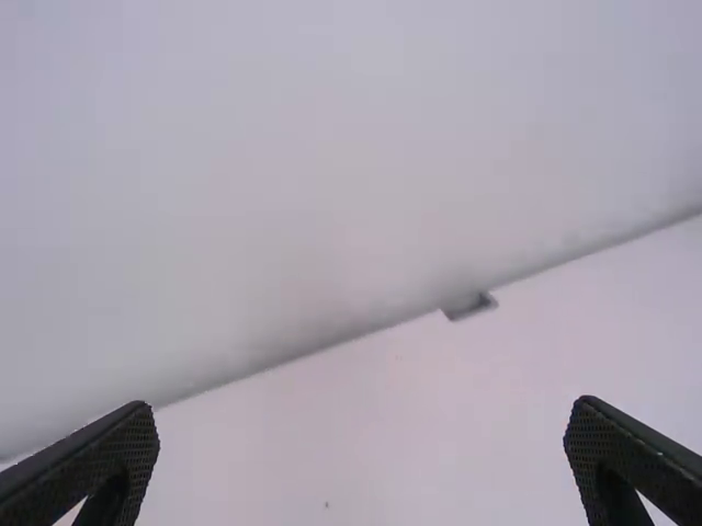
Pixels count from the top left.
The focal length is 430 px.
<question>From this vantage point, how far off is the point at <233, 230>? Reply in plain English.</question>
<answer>Its depth is about 43.0 cm.</answer>
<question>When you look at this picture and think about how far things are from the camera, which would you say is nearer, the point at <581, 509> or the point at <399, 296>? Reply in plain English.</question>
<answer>The point at <581, 509> is the nearer one.</answer>
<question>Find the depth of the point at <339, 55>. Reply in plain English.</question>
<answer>Around 37.7 cm.</answer>
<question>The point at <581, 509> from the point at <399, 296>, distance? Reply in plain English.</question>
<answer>My estimate is 28.8 cm.</answer>
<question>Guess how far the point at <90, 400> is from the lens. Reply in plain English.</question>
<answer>Close to 47.8 cm.</answer>
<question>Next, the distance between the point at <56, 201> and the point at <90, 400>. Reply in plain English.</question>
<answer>About 23.9 cm.</answer>
